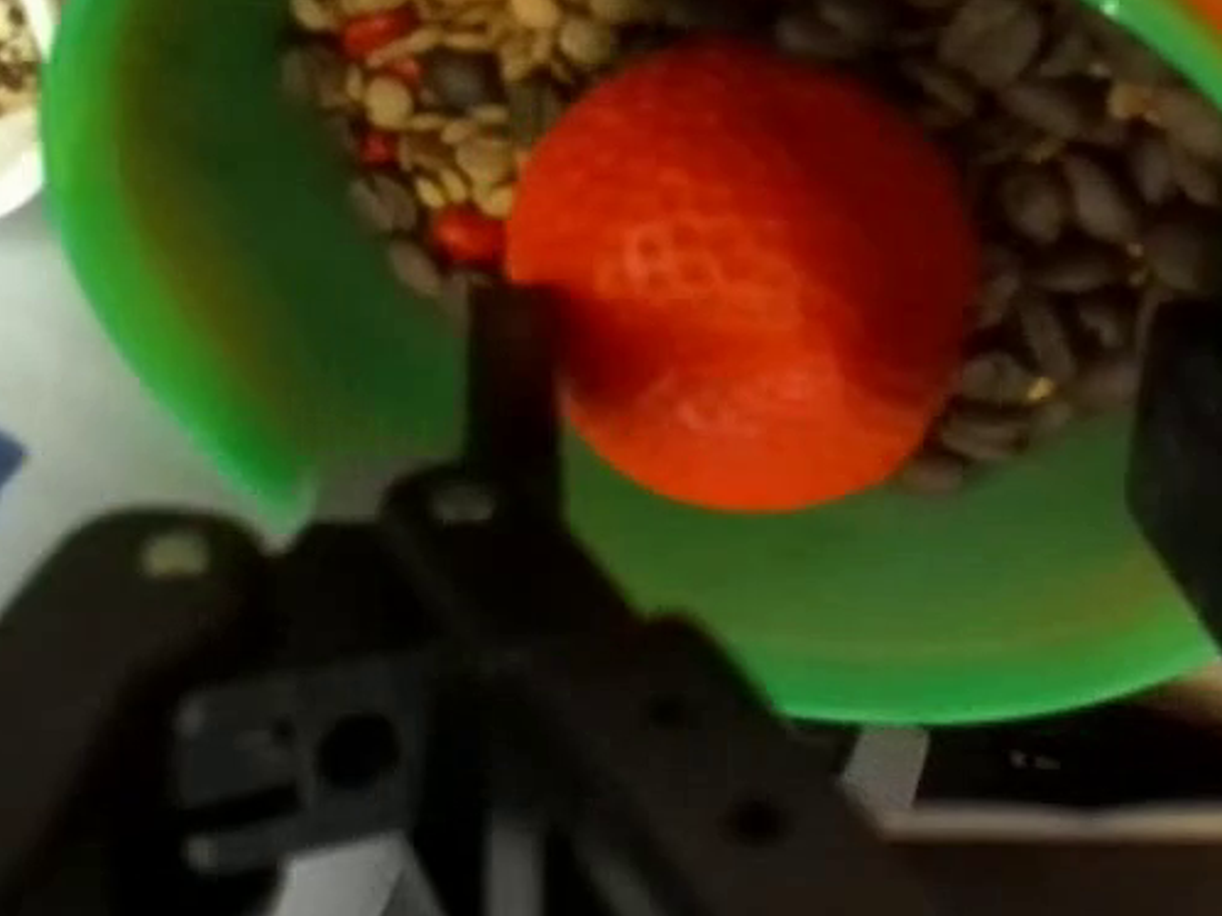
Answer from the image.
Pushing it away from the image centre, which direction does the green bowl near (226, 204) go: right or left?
Left
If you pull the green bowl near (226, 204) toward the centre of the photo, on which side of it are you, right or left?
Right
